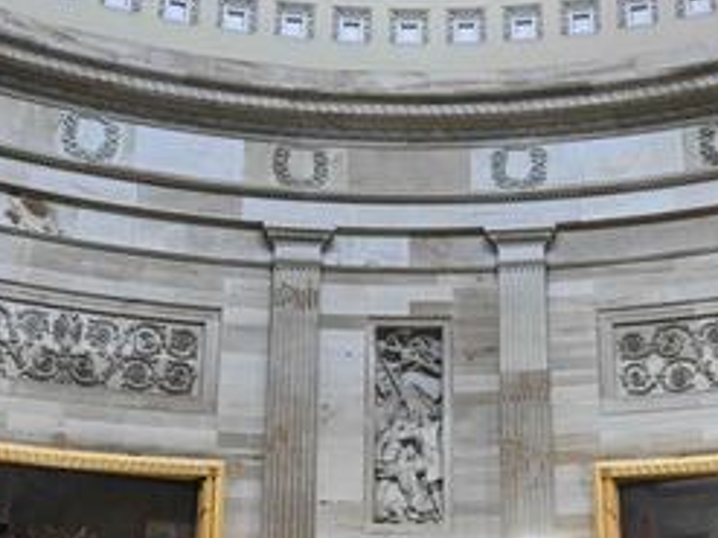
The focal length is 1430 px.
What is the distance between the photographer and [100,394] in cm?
2089

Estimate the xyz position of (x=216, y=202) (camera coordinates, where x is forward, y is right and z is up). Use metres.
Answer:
(22.12, -2.17, 1.03)

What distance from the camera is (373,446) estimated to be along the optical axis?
70.2 feet

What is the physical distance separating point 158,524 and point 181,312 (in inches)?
123

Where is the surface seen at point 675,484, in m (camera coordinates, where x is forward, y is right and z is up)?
(20.14, 4.47, -3.03)

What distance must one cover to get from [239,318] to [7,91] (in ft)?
15.7

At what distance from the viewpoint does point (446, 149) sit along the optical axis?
74.7ft

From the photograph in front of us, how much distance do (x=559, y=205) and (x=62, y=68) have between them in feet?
25.4

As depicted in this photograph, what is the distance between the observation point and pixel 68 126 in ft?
70.9

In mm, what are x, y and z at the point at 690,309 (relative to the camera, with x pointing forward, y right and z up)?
(20851, 4865, -599)

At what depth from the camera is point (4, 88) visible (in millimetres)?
21272

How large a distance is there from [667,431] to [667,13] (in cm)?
674

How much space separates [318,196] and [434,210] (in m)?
1.83

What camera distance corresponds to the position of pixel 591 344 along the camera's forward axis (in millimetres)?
21261

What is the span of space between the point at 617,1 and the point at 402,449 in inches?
315

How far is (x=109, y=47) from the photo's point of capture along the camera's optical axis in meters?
22.0

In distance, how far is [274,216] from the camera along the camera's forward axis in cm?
2220

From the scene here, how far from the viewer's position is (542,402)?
69.0 feet
